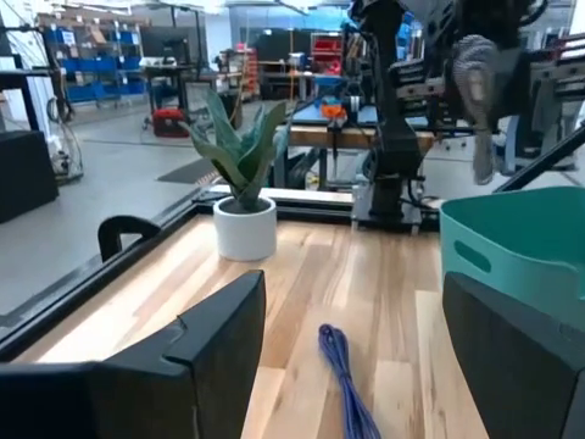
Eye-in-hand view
Query: Work out whether pixel (318, 238) or the tub at (570, 255) is the more distant one.
A. pixel (318, 238) B. the tub at (570, 255)
Result: A. pixel (318, 238)
Query: Work out whether pixel (419, 381) or pixel (121, 256) is the more distant one.
A. pixel (121, 256) B. pixel (419, 381)
Result: A. pixel (121, 256)
Query: Work out whether pixel (385, 26) or pixel (10, 68) is the more distant one.
A. pixel (10, 68) B. pixel (385, 26)
Result: A. pixel (10, 68)
Query: Work out whether pixel (534, 232) or pixel (416, 351) is the more distant one.
A. pixel (416, 351) B. pixel (534, 232)
Result: B. pixel (534, 232)
Query: Say how far pixel (419, 381) is from the tub at (570, 255).
A. 10.4 centimetres B. 15.5 centimetres C. 22.9 centimetres D. 33.9 centimetres
Result: D. 33.9 centimetres
